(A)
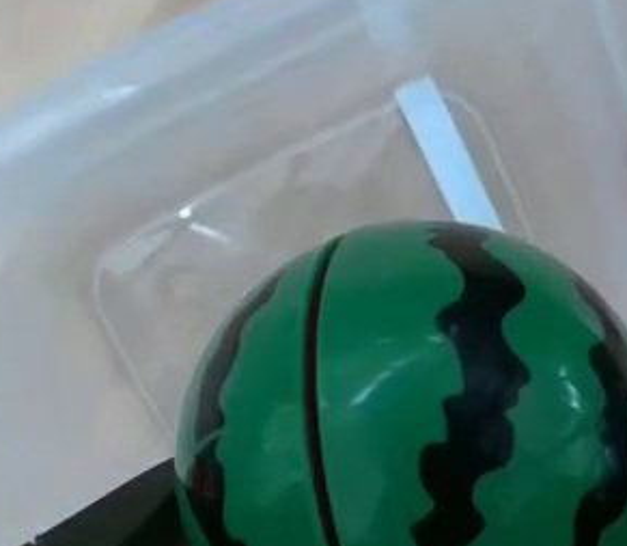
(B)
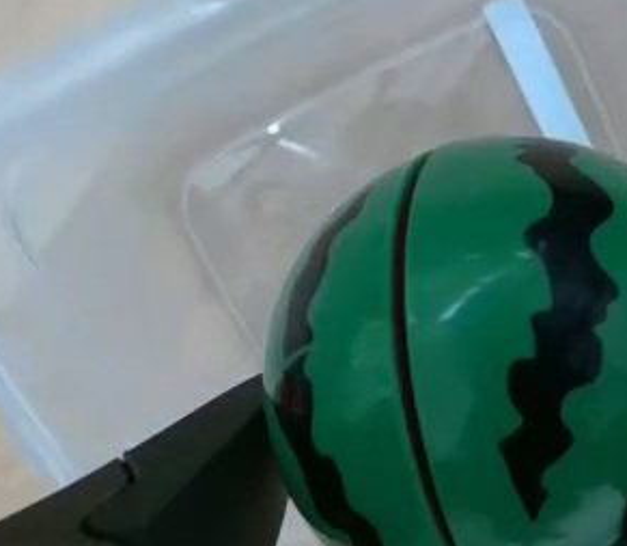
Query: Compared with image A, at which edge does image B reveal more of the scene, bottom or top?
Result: bottom
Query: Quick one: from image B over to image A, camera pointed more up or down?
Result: up
